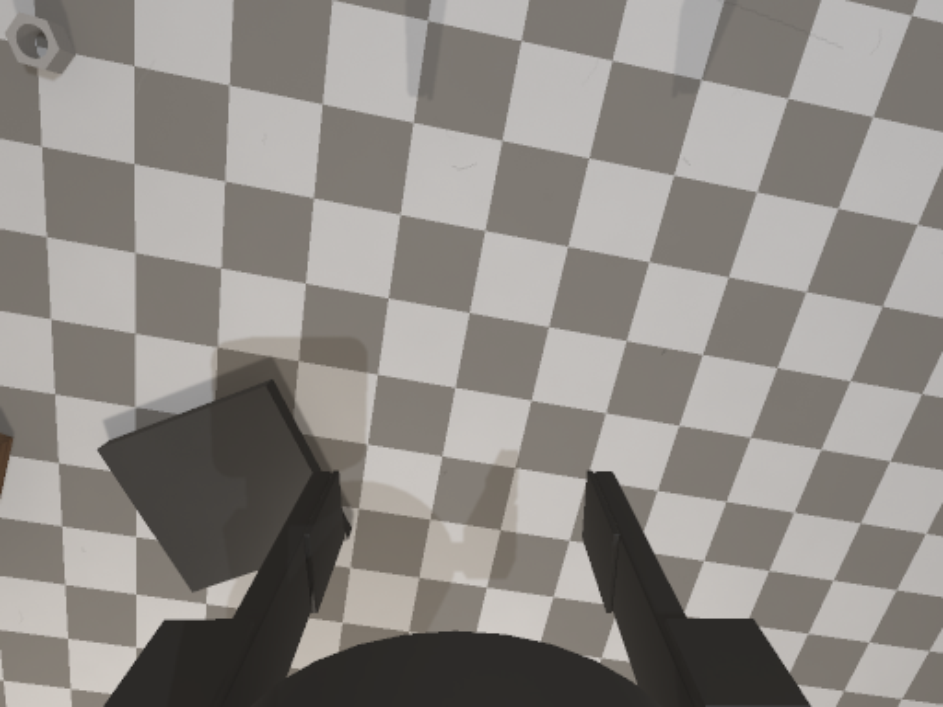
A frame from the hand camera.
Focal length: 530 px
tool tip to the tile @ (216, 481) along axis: 7.8 centimetres
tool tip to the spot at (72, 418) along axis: 8.6 centimetres
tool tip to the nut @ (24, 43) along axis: 8.1 centimetres
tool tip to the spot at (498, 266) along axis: 8.8 centimetres
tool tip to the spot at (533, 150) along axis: 8.8 centimetres
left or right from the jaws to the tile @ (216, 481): Left
